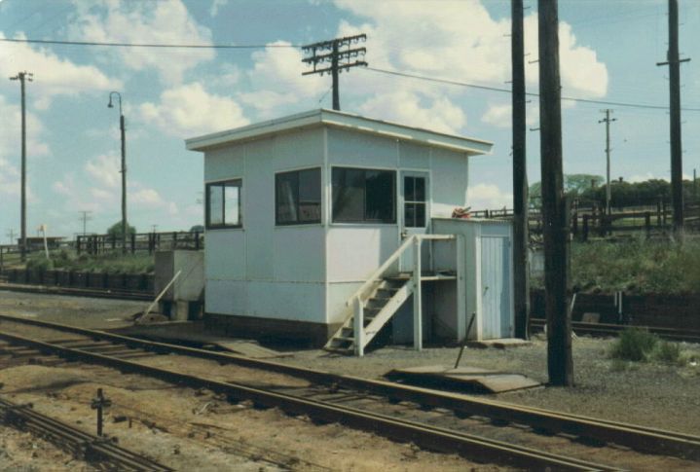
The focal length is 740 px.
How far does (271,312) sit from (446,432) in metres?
9.36

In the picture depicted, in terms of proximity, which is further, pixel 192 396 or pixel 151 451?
pixel 192 396

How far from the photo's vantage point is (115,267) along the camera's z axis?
36094 mm

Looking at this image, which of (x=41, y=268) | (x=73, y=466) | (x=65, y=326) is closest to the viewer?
(x=73, y=466)

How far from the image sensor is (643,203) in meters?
32.1

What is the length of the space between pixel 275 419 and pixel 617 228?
20.1 m

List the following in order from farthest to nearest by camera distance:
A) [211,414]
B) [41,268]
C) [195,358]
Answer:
[41,268] → [195,358] → [211,414]

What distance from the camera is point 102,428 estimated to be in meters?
8.05

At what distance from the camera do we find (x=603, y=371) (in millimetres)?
11797

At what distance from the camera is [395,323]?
15992 millimetres

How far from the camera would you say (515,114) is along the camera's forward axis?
54.2 ft

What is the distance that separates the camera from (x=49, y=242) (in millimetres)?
57250

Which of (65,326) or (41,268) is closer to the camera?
(65,326)

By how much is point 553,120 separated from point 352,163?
541 centimetres

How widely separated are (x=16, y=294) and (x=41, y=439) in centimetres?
2820

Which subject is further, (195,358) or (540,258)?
(540,258)

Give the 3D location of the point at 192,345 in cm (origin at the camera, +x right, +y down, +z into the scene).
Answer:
(-334, 233, 1579)

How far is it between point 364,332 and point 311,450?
674 cm

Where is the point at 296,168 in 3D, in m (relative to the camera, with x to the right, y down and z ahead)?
(-1.13, -1.41, 15.66)

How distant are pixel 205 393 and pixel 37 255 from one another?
4403cm

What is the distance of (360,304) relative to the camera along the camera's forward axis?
1381 centimetres

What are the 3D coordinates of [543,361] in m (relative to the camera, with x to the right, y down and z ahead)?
(3.42, 2.21, 13.13)

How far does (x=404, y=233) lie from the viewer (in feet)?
53.1
